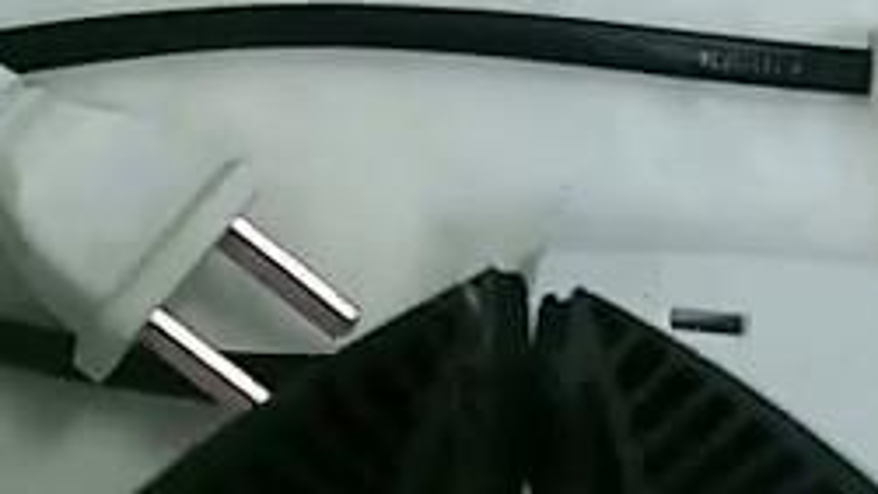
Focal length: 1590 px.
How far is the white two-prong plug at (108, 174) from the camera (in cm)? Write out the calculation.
Actual span ~ 1.8 cm
Endpoints: (10, 257), (166, 126)
Apparent span = sqrt((166 - 10)**2 + (257 - 126)**2) = 204 px
Depth = focal length * actual span / apparent span = 1590 * 1.8 / 204 = 14.0 cm
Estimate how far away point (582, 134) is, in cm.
17.3
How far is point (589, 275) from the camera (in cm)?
15.1
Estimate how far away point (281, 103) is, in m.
0.169
